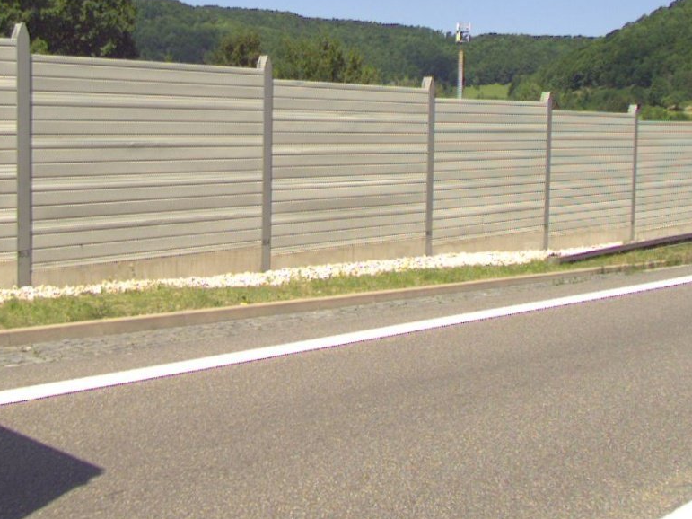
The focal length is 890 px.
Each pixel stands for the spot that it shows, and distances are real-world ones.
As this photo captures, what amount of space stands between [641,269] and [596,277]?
5.42 ft

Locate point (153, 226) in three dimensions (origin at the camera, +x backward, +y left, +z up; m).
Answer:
(-11.60, 2.54, 0.41)

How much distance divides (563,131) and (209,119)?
31.5 feet

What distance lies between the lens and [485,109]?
1711cm

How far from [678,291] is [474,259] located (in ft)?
12.3

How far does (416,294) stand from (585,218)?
9473 mm

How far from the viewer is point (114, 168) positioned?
1103 cm

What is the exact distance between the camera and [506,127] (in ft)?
58.1

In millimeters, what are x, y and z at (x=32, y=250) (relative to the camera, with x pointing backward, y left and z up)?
(-10278, 3743, 88)

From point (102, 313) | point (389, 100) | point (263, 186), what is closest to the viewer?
point (102, 313)

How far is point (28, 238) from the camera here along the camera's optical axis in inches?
399

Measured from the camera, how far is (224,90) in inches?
483

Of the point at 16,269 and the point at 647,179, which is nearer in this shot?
the point at 16,269

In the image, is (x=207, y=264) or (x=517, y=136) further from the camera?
(x=517, y=136)

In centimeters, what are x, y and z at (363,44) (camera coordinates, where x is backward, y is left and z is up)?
(-4929, -92, 1142)

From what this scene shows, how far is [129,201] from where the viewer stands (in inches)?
443

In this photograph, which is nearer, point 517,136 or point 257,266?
point 257,266

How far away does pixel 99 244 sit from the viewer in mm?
10956

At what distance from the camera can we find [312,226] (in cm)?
1388

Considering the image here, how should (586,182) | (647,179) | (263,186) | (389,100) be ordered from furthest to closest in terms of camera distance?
(647,179)
(586,182)
(389,100)
(263,186)

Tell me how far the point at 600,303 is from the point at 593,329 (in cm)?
223

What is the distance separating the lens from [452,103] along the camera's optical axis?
16312mm

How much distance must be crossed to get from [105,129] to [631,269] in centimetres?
932
